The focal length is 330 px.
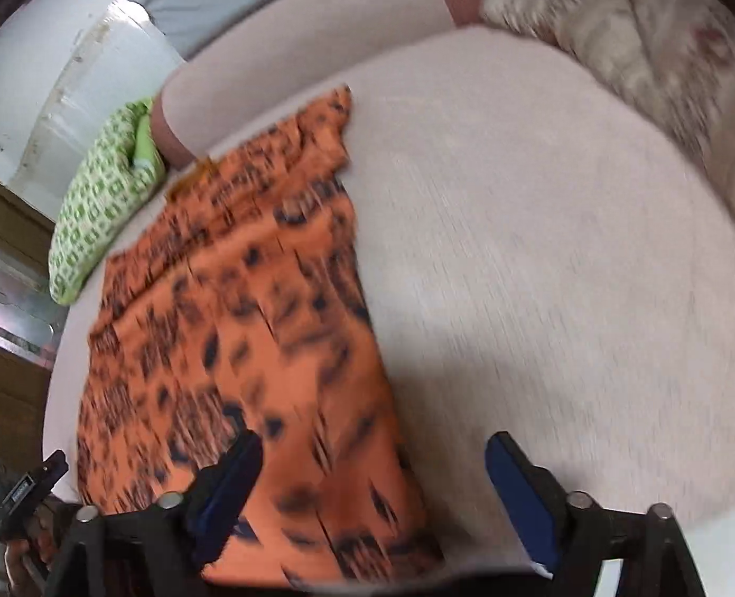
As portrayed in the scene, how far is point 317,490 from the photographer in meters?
0.143

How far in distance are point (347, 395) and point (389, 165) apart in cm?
19.6

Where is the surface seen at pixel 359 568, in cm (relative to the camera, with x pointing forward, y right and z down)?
(11.6, -0.4, 12.7)

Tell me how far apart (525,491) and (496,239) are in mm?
144

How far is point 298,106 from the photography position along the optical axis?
0.470m

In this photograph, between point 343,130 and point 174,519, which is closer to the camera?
point 174,519

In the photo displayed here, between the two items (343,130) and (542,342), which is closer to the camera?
(542,342)

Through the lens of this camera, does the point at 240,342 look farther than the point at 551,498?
Yes

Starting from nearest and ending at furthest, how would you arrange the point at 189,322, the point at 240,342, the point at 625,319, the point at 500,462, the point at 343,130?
the point at 500,462 → the point at 625,319 → the point at 240,342 → the point at 189,322 → the point at 343,130

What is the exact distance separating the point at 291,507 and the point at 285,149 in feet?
1.091

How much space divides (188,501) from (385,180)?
250mm

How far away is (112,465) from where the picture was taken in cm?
23.5

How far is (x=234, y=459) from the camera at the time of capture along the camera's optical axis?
0.276ft

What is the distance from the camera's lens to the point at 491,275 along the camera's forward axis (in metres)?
0.170

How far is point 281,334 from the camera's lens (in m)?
0.201

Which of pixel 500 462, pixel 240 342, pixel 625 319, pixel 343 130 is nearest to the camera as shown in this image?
pixel 500 462

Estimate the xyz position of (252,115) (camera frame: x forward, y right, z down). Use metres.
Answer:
(0.573, -0.234, -0.388)

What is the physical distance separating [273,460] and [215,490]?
0.331 feet

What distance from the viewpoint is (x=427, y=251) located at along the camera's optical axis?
19.9 cm

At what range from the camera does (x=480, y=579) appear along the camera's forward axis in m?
0.098

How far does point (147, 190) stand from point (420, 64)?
24.09 inches

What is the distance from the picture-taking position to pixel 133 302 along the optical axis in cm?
32.9

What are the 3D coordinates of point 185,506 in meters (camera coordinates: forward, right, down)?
(0.060, -0.046, 0.050)
